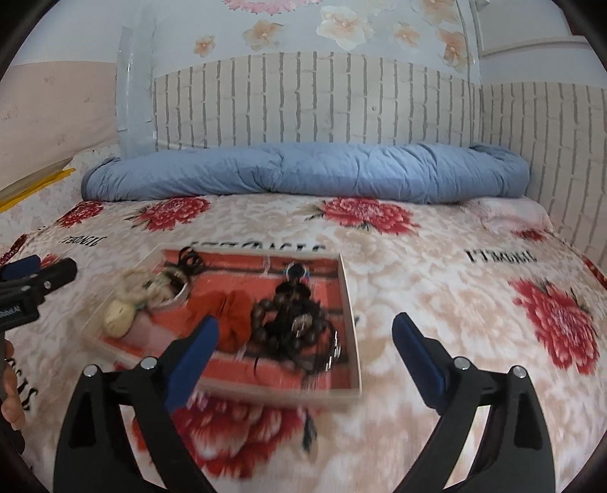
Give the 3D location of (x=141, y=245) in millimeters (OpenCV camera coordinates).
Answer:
(-369, -8, 436)

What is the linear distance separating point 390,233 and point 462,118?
1023 mm

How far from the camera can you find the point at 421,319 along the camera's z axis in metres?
0.27

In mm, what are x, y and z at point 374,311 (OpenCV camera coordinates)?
(93, 83, 295)

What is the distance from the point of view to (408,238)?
47.1 centimetres

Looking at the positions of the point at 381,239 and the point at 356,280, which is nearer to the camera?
the point at 356,280

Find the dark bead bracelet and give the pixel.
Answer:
(292, 322)

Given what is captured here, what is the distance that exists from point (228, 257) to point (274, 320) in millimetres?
175

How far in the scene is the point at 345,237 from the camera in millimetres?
466

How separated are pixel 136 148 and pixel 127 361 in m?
1.38

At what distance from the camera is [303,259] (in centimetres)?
37.3

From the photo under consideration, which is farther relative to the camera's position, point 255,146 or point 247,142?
point 247,142

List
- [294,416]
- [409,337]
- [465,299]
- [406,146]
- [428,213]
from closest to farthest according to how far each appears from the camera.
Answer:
1. [409,337]
2. [294,416]
3. [465,299]
4. [428,213]
5. [406,146]

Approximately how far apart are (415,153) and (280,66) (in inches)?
29.36

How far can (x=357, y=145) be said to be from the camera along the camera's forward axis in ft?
2.71

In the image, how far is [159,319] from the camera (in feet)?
0.85

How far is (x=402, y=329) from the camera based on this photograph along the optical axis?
0.330 feet

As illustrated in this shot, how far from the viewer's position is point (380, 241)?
442 millimetres
